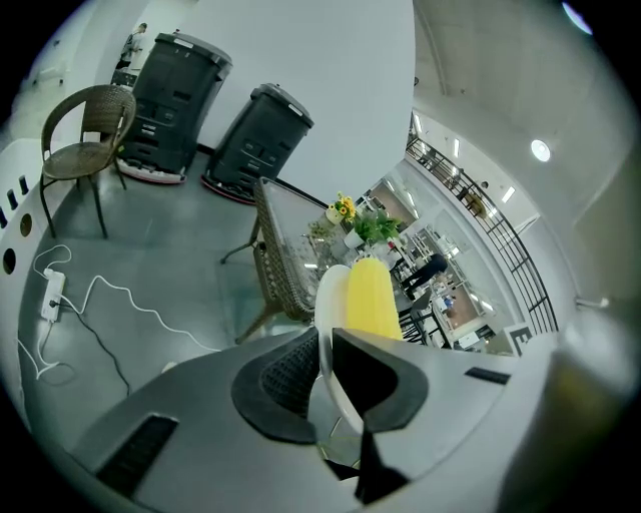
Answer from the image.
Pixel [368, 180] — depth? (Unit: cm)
308.0 cm.

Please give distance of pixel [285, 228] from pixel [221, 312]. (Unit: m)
0.640 m.

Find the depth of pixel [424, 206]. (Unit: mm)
4142 mm.

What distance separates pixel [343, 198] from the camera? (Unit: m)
0.843 m.

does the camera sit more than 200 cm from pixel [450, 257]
Yes.

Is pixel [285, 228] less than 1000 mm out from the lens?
Yes.

